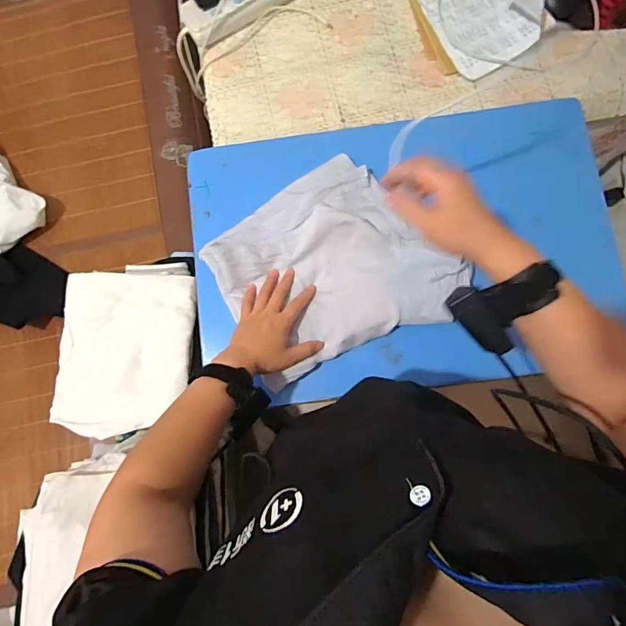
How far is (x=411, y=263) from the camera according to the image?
0.564 metres

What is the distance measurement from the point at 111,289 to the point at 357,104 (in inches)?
21.18

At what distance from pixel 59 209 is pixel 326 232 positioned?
0.790 metres

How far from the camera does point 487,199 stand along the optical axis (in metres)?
0.645

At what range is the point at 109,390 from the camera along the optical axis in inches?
28.39

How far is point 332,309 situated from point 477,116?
1.299ft

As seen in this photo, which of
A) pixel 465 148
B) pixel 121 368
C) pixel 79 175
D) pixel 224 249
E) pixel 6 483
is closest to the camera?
pixel 224 249

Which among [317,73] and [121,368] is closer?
[317,73]

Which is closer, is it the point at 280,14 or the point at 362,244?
the point at 362,244

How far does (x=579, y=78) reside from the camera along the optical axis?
2.147ft

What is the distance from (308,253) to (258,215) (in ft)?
0.302

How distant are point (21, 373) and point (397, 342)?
86.1 cm

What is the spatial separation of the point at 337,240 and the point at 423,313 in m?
0.154

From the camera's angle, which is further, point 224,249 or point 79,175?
point 79,175

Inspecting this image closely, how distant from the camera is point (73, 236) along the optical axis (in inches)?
39.17

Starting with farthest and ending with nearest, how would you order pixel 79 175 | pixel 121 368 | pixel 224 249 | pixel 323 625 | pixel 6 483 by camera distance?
pixel 79 175 > pixel 6 483 > pixel 121 368 > pixel 224 249 > pixel 323 625

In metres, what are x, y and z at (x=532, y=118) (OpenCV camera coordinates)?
(0.330, -0.292, 0.619)

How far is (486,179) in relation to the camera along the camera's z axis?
64.1cm

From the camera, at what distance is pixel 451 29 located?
0.659 metres

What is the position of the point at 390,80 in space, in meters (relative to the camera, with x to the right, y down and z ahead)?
(0.123, -0.372, 0.660)

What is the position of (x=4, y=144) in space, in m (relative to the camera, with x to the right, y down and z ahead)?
(-0.803, -0.438, 1.073)

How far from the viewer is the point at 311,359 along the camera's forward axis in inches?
21.63

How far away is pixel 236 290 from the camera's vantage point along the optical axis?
0.581m
